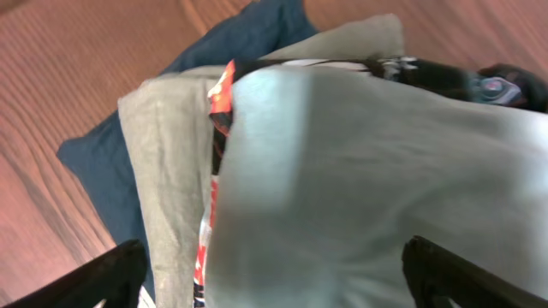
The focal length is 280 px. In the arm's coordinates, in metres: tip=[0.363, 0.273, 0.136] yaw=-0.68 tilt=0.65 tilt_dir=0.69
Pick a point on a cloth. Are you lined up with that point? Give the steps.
Cloth: at (101, 166)
Where the gripper would land if it went straight down: (250, 223)
Offset right in the picture ≈ -0.123 m
Offset up in the picture ≈ 0.045 m
Picture right, in the arm's axes = (cos(yaw), sin(yaw)) = (cos(-0.68), sin(-0.68)) = (0.778, -0.629)
Picture up, in the arm's axes = (-sin(yaw), cos(yaw)) = (0.629, 0.778)
Move = offset right × picture right + offset up × picture up = -0.123 × (0.778, -0.629) + 0.045 × (0.629, 0.778) = (-0.067, 0.112) m
New position = tip + move = (0.363, 0.273) + (-0.067, 0.112) = (0.296, 0.385) m
Length of the move = √((-0.067)² + 0.112²) = 0.131 m
Lined up (within 0.02 m)? 0.131 ≥ 0.02, so no
